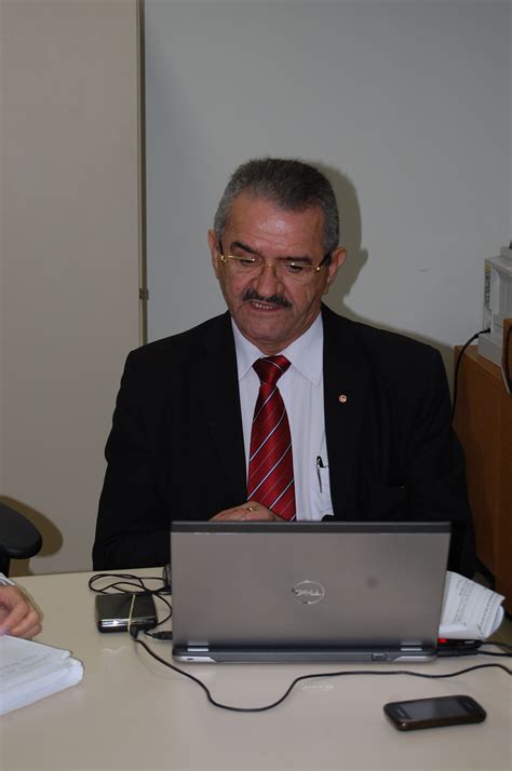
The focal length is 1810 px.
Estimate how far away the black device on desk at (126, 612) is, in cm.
250.3
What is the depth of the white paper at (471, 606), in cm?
242.2
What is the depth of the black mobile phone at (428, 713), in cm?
224.9
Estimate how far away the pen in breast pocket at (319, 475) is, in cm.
292.1
